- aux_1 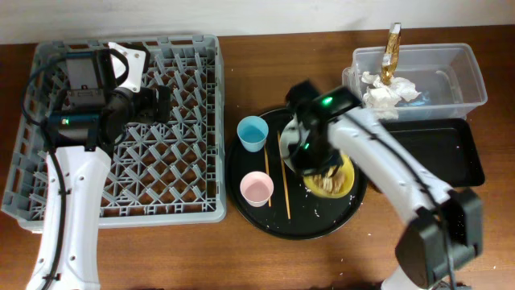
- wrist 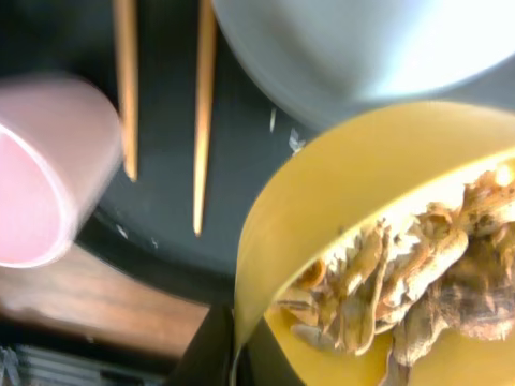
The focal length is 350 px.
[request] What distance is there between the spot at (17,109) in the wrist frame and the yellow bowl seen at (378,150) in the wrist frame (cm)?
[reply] 13.7
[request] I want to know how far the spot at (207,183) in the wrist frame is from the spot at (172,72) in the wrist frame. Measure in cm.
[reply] 7.0
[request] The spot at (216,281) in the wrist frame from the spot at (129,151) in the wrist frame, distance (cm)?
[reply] 11.6
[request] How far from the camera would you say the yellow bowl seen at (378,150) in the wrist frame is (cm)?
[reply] 7.6
